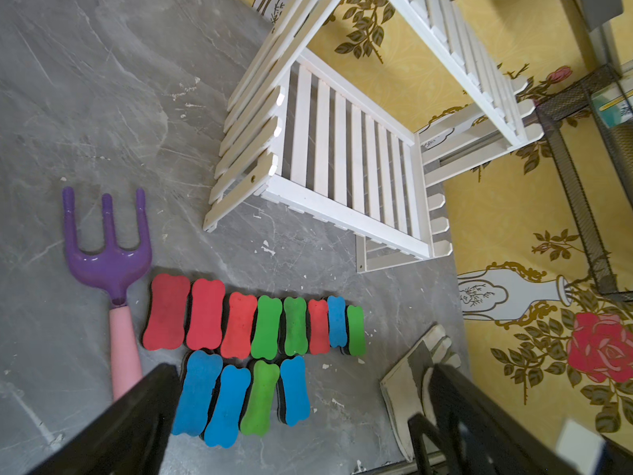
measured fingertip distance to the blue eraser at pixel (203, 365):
23.9 cm
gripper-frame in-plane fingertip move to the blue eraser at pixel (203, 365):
10.4 cm left, 16.8 cm down
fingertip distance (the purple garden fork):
26.0 cm
